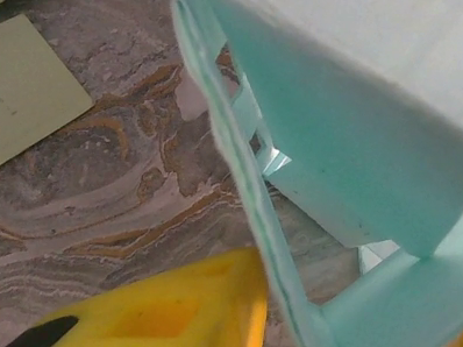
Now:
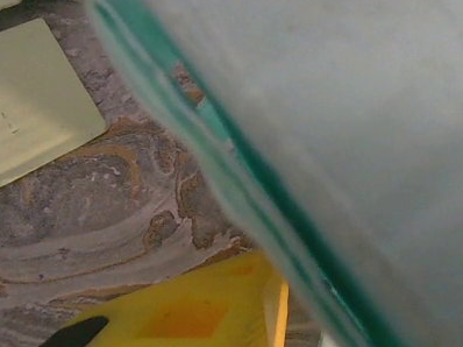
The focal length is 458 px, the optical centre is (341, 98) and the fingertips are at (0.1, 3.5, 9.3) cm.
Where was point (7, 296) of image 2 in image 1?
[27, 249]
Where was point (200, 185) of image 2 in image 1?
[181, 144]
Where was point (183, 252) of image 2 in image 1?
[172, 200]
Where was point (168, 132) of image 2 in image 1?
[147, 102]
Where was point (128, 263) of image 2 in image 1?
[127, 214]
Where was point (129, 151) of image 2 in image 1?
[115, 122]
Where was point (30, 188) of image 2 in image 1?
[33, 159]
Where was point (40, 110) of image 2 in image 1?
[33, 93]
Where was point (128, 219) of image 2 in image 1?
[122, 177]
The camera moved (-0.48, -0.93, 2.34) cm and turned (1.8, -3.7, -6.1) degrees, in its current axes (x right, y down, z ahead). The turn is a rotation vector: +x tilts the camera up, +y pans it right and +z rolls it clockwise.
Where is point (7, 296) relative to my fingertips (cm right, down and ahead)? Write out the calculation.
Match in image 1: (27, 249)
Lens distortion: small
With the camera's turn undone = (27, 249) rotated by (-1.8, 3.7, 6.1) degrees = (52, 227)
Shift in y = 227 - 296 = -69 px
Pixels from centre = 227 - 98 = 129 px
Depth = (focal length × move down - pixels from centre × move ahead) / shift = (458 × (-0.93) - 129 × 2.34) / (-69) = (-425.94 - 301.86) / (-69) = -727.8 / (-69) = 10.5 cm
Right of the camera ≈ -7.8 cm
Down from the camera ≈ 4.6 cm
Offset = (right, down, depth) - fingertips = (-7.8, 4.6, 10.5) - (0.1, 3.5, 9.3) = (-7.9, 1.1, 1.2) cm
Between the fingers? no
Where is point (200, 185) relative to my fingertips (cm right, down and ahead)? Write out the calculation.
Match in image 1: (181, 144)
Lens distortion: small
With the camera's turn undone = (181, 144) rotated by (-1.8, 3.7, 6.1) degrees = (208, 142)
Shift in y = 142 - 185 = -43 px
Pixels from centre = 142 - 98 = 44 px
Depth = (focal length × move down - pixels from centre × move ahead) / shift = (458 × (-0.93) - 44 × 2.34) / (-43) = (-425.94 - 102.96) / (-43) = -528.9 / (-43) = 12.3 cm
Right of the camera = (x - centre x) × depth / focal length = (200 - 341) × 12.3 / 458 = -3.8 cm
Down from the camera = (y - centre y) × depth / focal length = (185 - 98) × 12.3 / 458 = 2.3 cm
Offset = (right, down, depth) - fingertips = (-3.8, 2.3, 12.3) - (0.1, 3.5, 9.3) = (-3.9, -1.2, 3.0) cm
Between the fingers? no
